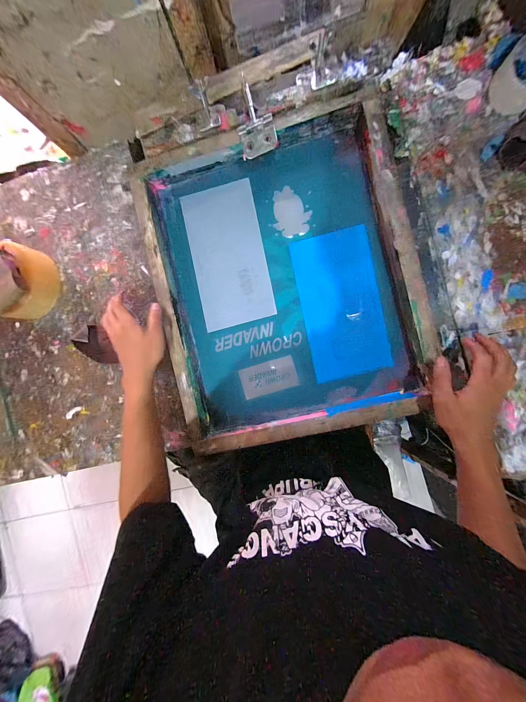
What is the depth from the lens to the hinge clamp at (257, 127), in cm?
39.3
